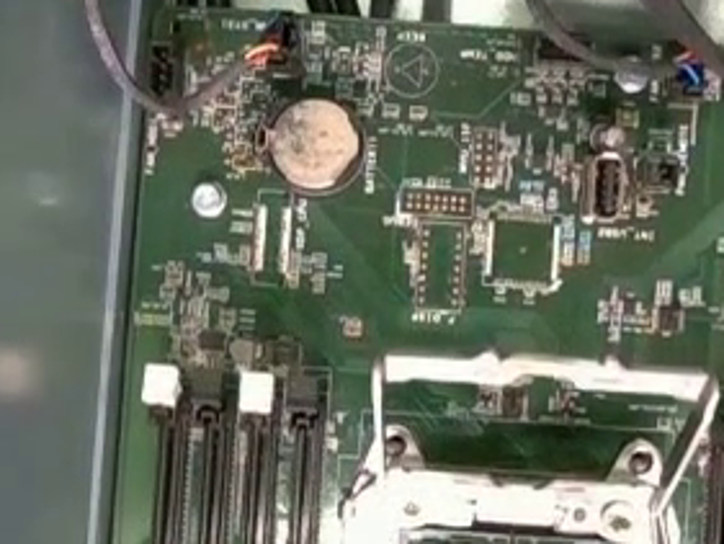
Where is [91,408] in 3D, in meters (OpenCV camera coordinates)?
(-0.058, 0.029, 0.230)

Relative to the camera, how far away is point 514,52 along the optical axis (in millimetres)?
228

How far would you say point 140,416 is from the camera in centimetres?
23.9

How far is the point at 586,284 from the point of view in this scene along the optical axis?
0.229 meters

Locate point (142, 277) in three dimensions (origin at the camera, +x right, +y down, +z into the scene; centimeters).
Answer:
(-4.9, 0.1, 24.0)

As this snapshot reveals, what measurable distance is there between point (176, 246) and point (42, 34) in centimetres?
6.5

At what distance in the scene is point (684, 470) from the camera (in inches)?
8.99

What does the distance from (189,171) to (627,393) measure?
0.112m

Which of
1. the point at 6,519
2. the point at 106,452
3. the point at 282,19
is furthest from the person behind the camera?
the point at 106,452

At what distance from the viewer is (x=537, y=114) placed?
9.00 inches

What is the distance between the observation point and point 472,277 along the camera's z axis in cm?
23.2

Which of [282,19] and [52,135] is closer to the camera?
[52,135]

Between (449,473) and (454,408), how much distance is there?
0.015 meters

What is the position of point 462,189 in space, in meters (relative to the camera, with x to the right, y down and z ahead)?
(0.023, -0.019, 0.231)

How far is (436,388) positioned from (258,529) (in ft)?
0.167

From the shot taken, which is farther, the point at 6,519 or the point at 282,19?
the point at 282,19

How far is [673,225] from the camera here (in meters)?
0.227

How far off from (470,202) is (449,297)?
2.2cm

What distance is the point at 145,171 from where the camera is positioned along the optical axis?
0.239 metres

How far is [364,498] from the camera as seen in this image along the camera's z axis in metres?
0.234

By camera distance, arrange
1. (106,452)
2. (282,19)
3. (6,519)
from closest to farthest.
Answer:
1. (6,519)
2. (282,19)
3. (106,452)

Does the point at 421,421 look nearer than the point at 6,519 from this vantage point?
No

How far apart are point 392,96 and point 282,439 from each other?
3.20 inches
